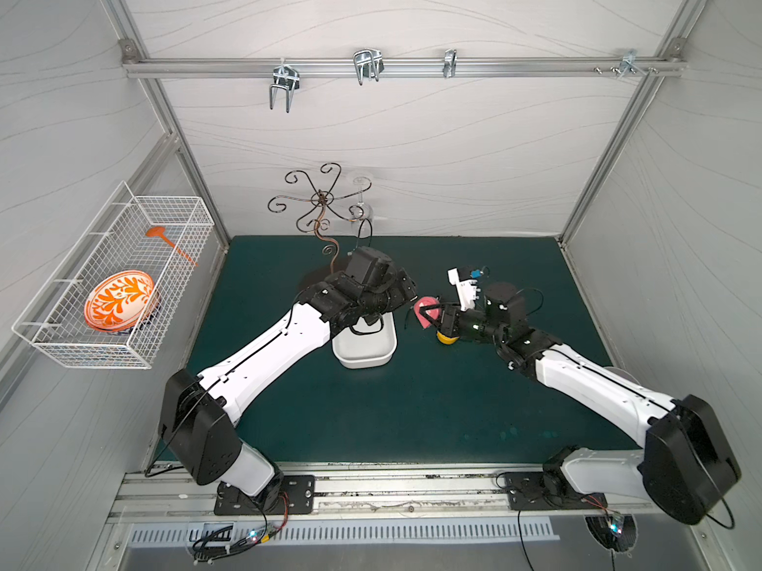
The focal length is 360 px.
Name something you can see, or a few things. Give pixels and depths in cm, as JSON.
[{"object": "white wire basket", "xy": [113, 304], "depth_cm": 64.3}, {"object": "small metal hook", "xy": [449, 64], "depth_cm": 80.0}, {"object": "orange spatula", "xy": [158, 231], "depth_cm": 79.4}, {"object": "loop metal hook", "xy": [368, 63], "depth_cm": 78.1}, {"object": "orange white patterned plate", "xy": [114, 298], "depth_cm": 64.4}, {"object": "aluminium top rail", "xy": [269, 67], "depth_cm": 79.5}]
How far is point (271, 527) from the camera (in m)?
0.695
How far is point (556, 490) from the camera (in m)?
0.662
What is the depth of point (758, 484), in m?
0.645
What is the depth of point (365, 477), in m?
0.780
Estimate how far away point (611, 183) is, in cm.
104.0
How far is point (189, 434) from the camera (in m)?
0.412
